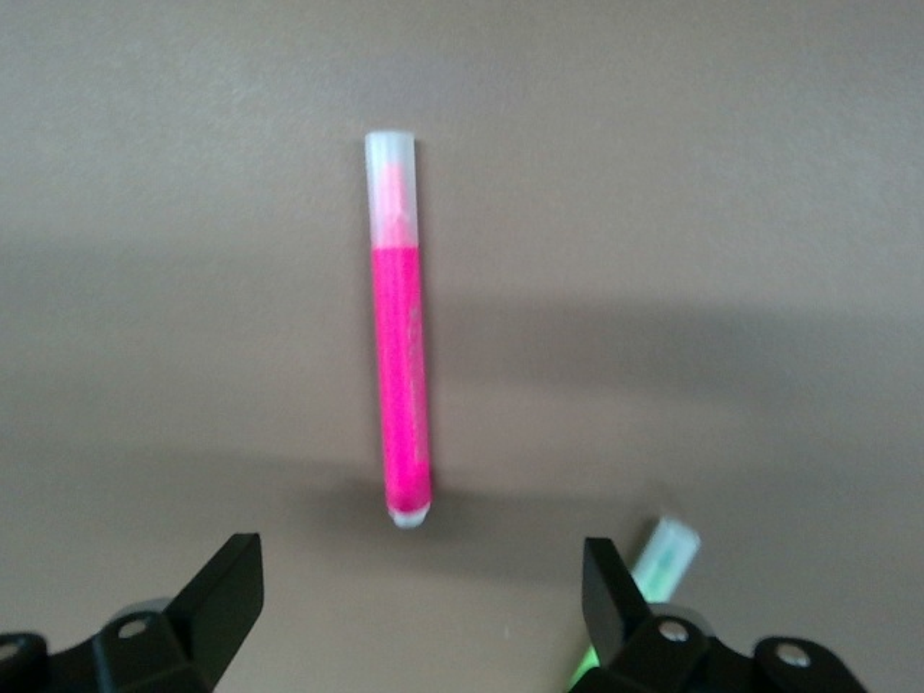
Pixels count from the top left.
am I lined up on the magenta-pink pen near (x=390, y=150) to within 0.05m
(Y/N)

N

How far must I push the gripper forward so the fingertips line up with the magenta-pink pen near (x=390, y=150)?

23mm

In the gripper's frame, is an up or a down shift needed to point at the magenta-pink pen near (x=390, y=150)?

up

